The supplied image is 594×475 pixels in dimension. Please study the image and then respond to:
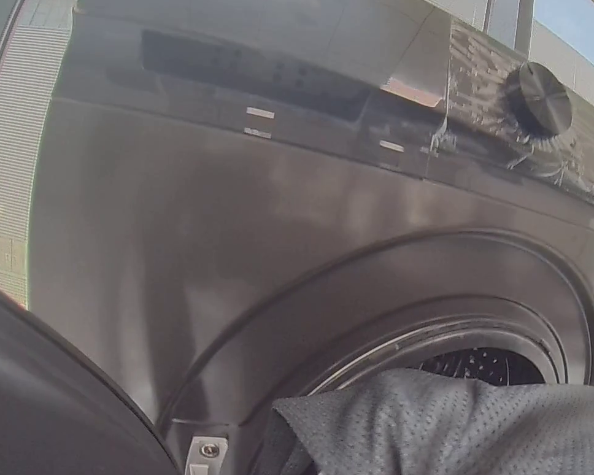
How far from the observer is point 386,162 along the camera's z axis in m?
0.175

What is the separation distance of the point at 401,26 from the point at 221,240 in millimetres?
164

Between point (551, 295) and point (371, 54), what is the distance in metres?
0.249

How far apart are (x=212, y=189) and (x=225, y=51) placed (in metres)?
0.071

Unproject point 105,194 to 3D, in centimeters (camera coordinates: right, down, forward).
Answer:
(-10.1, -2.1, 16.2)

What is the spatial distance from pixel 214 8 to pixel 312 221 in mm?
126

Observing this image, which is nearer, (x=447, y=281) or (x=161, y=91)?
(x=161, y=91)

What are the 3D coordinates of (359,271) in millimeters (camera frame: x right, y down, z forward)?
(37, 21, 189)

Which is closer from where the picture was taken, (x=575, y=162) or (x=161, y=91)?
(x=161, y=91)

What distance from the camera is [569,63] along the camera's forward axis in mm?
861

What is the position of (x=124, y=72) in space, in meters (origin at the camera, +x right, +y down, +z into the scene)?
(-0.095, -0.083, 0.154)

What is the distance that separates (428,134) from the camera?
0.173 metres

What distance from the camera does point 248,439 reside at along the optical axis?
0.199 metres

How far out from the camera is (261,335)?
0.188 metres

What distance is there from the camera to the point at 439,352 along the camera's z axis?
0.666 ft

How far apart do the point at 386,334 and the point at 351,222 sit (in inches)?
3.19

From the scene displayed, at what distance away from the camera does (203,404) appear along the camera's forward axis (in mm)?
190

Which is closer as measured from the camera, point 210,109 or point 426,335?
point 210,109

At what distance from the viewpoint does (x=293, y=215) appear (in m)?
0.175

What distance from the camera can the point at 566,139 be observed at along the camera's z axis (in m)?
0.187

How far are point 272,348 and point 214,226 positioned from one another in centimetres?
7.9
